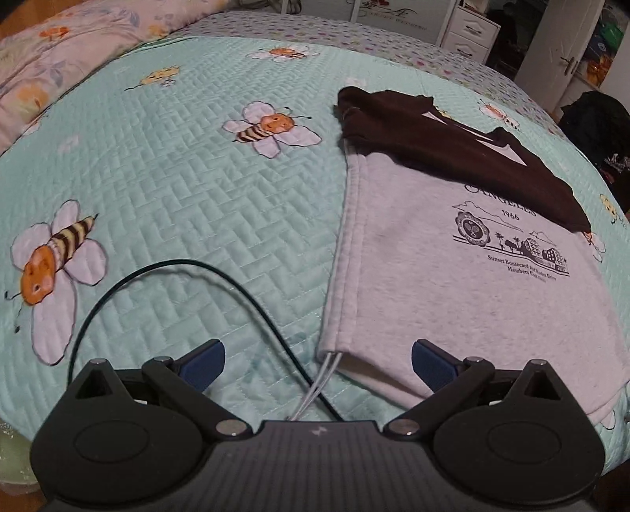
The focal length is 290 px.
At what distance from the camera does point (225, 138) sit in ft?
1.08

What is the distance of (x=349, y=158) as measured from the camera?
1.076 feet

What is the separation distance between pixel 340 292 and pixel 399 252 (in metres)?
0.07

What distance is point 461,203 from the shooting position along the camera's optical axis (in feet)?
1.02

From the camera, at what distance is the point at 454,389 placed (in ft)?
0.24

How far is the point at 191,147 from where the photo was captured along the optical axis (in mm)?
310

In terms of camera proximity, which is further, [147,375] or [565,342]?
[565,342]

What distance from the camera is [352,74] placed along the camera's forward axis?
0.53 meters

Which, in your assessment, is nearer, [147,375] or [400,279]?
[147,375]

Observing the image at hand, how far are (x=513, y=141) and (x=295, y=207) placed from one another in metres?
0.48

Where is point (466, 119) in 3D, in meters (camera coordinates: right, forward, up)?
(0.312, 0.505, 0.321)

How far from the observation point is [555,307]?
0.25m

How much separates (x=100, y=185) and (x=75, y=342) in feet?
0.62

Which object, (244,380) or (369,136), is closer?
(244,380)

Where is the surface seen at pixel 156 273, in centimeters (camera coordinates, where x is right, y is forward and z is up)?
(-13.2, 21.3, -0.1)

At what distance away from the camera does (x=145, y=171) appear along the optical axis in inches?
10.96

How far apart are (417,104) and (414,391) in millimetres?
469
